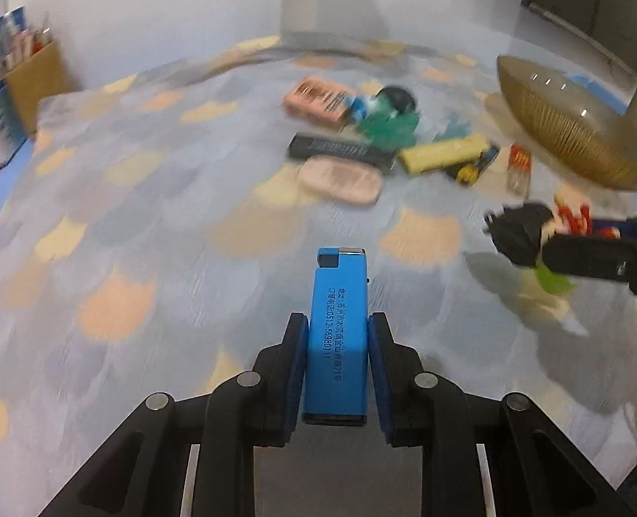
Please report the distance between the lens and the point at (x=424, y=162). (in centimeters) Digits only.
21.0

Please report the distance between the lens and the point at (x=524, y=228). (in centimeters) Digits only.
11.0

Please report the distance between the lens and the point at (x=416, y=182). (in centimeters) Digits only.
21.2

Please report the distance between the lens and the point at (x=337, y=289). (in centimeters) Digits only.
12.7

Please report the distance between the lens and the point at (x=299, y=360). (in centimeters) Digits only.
9.7

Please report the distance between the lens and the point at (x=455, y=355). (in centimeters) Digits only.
13.7

